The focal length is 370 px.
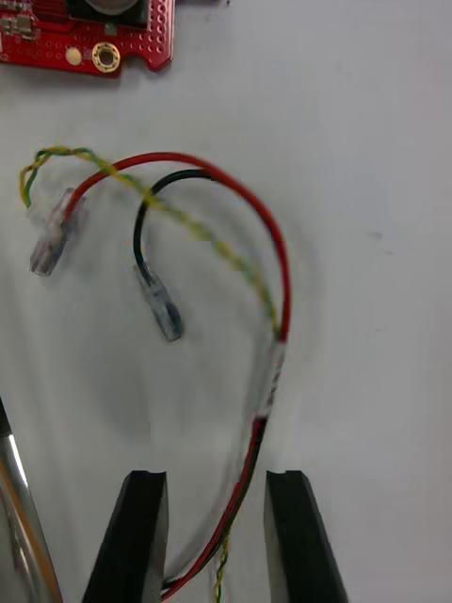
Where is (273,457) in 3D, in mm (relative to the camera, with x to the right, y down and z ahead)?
(18, 51, 120)

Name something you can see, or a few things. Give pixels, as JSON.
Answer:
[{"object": "cable", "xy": [286, 284]}]

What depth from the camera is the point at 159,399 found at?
113 mm

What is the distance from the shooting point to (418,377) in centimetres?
11.4

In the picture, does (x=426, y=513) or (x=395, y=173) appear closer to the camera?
(x=395, y=173)

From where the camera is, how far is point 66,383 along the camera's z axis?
0.110 meters

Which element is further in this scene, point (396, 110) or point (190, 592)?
point (190, 592)

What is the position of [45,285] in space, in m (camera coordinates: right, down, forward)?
(-0.047, -0.004, 0.101)

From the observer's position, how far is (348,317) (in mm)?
108

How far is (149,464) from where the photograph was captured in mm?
120

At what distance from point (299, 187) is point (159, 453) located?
9.0 cm

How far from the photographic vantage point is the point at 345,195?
98 millimetres

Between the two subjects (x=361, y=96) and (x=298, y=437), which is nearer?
(x=361, y=96)

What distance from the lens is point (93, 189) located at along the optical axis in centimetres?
9.5

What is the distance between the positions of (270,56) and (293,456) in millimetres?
114

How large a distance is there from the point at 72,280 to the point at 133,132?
4.2cm

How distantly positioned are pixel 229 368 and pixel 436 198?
0.074 m

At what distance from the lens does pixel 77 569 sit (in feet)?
0.429
